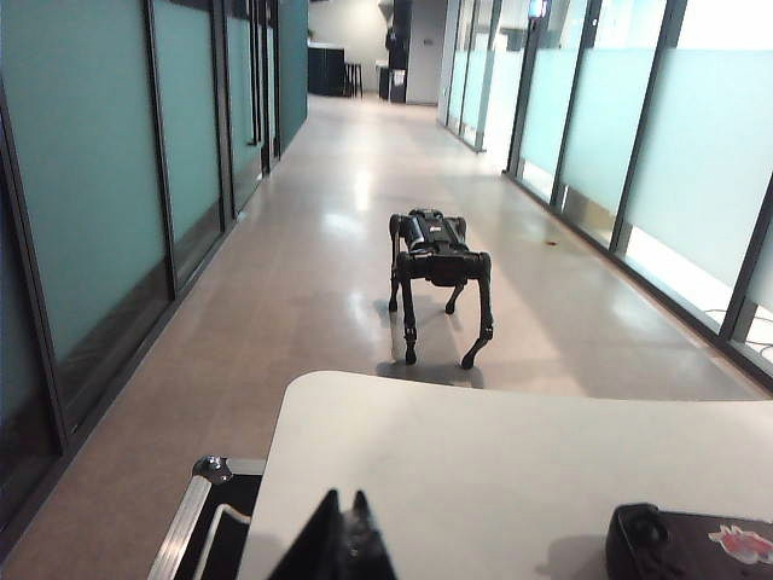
In the image, to point at the reddish sticker at (747, 546), up or down for the end effector?
Answer: In the wrist camera frame, the gripper points at the reddish sticker at (747, 546) by going down.
Left/right offset of the reddish sticker at (747, 546) with respect to the end effector?
Answer: With respect to the gripper tips, the lateral displacement of the reddish sticker at (747, 546) is 266 millimetres right.
how much further does the gripper need to advance to be level with the reddish sticker at (747, 546)
Answer: Moving straight along its axis, the tool tip reaches the level of the reddish sticker at (747, 546) after 200 millimetres.
